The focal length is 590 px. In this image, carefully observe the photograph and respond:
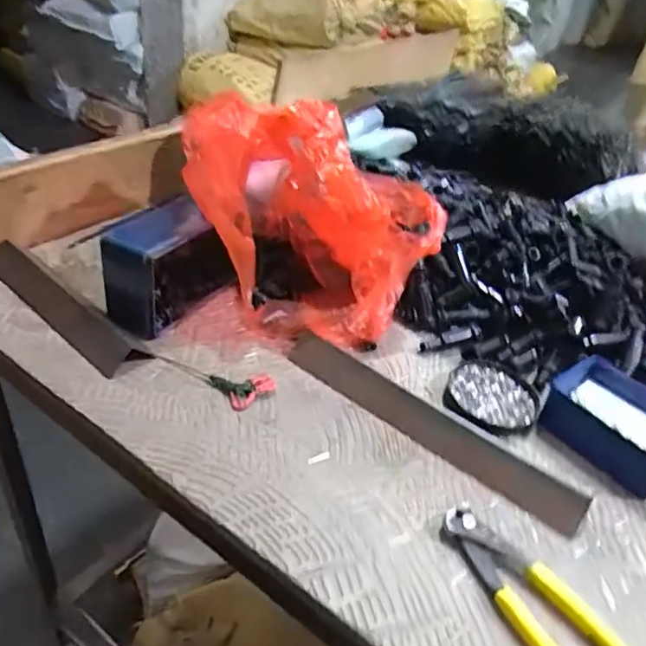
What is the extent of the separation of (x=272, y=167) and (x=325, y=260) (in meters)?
0.21

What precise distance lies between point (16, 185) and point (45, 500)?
76.4cm

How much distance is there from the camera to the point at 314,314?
58.6cm

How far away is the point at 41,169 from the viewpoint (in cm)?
67.5

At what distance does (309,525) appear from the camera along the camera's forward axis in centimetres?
42.6

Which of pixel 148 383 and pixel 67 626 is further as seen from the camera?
pixel 67 626

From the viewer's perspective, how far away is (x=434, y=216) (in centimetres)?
59.0

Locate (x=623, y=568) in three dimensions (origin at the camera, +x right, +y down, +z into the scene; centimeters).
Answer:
(22.0, 17.9, 43.6)

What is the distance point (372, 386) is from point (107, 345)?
248 millimetres

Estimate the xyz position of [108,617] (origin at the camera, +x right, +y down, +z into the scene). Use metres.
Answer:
(-0.436, 0.600, 1.196)

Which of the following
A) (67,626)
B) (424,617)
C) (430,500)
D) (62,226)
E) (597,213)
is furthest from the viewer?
(67,626)

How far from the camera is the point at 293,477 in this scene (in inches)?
18.06

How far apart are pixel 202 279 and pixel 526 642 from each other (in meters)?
0.44

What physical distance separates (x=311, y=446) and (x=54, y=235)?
458 mm

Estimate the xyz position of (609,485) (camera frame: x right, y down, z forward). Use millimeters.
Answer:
(242, 137, 504)

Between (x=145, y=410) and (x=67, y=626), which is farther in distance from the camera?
(x=67, y=626)

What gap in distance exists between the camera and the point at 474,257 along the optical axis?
0.69m

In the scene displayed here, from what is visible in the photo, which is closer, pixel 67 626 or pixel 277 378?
pixel 277 378

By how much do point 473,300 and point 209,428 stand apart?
0.33m

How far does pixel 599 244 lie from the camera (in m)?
0.80

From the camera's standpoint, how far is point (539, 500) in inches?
18.33

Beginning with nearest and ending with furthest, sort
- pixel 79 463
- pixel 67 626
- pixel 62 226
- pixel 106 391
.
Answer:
pixel 106 391, pixel 62 226, pixel 67 626, pixel 79 463

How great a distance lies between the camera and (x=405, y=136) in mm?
1024
